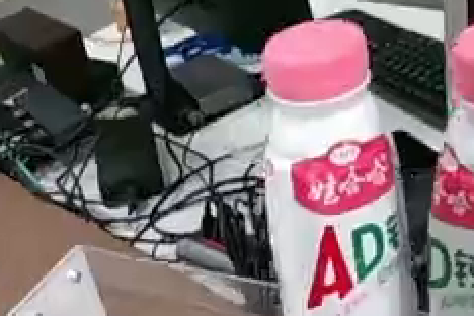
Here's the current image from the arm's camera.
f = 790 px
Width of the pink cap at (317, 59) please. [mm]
39 mm.
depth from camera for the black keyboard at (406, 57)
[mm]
1125 mm.
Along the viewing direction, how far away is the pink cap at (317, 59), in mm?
293 mm.
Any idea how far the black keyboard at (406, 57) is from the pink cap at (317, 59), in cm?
91.1 cm.
